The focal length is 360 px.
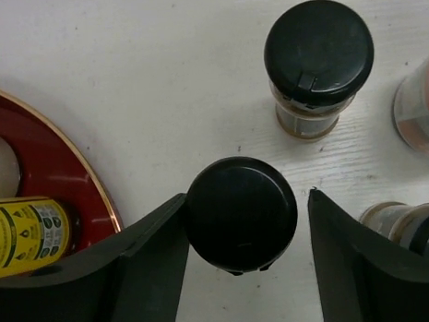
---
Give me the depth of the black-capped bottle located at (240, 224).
Somewhere near 0.126 metres.
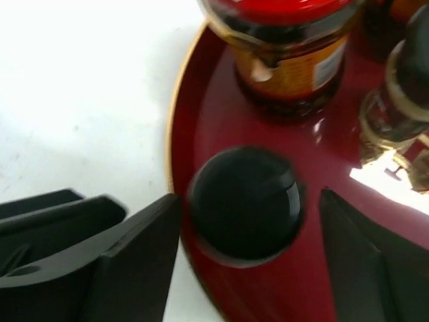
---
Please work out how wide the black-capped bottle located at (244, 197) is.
About 0.039 metres.
